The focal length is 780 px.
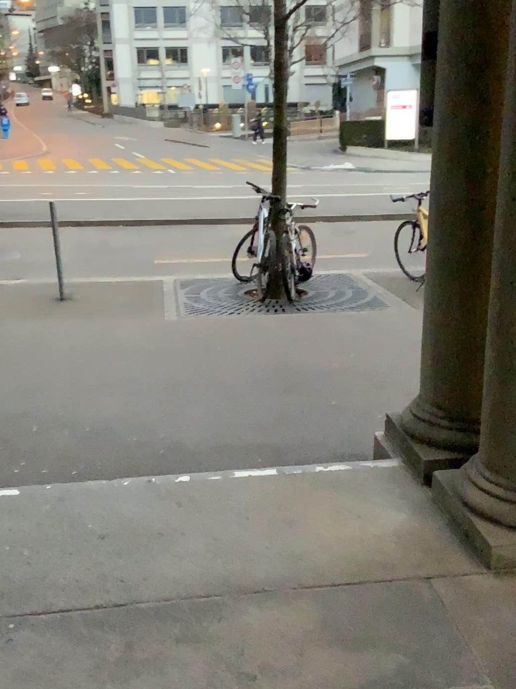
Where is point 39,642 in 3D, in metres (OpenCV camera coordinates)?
(-0.63, 0.86, 2.23)

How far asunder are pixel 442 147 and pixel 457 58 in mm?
317

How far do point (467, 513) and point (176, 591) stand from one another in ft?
3.36

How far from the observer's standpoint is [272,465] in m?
3.95

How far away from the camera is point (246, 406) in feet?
15.2

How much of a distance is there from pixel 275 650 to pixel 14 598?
86cm

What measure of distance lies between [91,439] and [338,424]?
137 centimetres

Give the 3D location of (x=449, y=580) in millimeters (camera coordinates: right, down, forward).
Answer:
(621, 763, 2508)

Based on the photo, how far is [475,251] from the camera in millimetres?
3117

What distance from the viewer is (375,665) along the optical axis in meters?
2.11

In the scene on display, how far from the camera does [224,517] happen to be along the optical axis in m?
2.96

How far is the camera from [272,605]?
94.1 inches

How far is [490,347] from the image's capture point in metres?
2.60

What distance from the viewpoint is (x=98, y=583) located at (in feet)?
8.28

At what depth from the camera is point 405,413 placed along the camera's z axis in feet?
11.0

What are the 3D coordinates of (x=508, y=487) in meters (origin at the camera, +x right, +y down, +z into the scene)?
(0.86, 0.49, 2.67)
